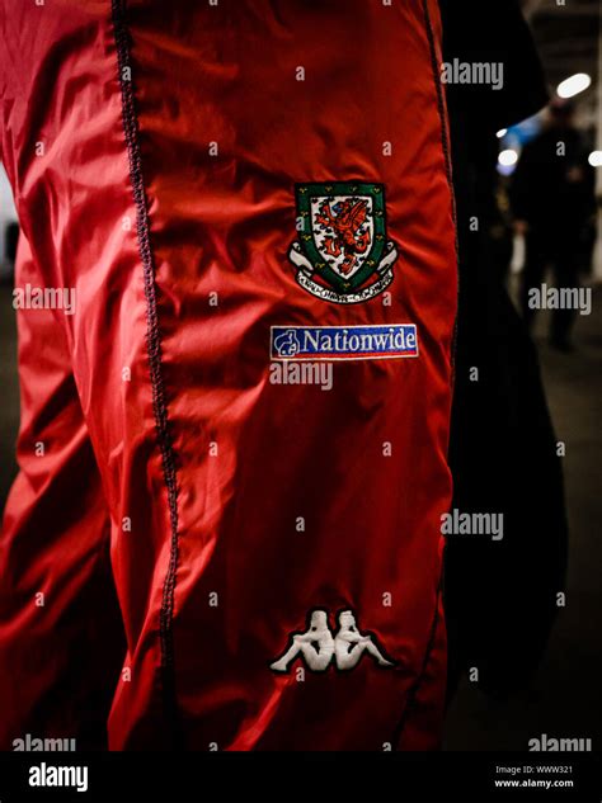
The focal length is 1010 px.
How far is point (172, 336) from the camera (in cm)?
59.8
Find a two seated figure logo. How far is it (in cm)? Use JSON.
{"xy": [332, 645], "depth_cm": 62.9}
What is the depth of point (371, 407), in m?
0.620
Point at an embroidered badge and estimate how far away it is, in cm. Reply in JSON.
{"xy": [343, 341], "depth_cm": 61.3}
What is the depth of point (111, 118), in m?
0.586
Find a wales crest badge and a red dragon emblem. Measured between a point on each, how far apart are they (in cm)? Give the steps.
Wales crest badge: pixel (342, 241), depth ≈ 61.2 cm
Red dragon emblem: pixel (344, 231), depth ≈ 61.1 cm
Offset across the image ≈ 0.6 cm
Depth offset = 61.2 - 61.1 = 0.1 cm
Straight-line distance = √(offset across the image² + depth offset²) = √(0.6² + 0.1²) = 0.6 cm
